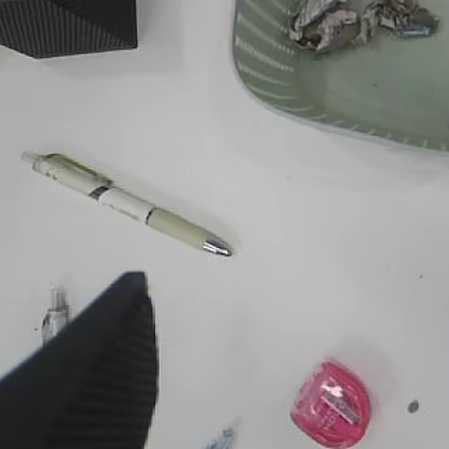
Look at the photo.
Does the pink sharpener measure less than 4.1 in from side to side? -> Yes
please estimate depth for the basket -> 15.1 in
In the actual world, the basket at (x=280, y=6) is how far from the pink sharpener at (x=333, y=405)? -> 8.7 in
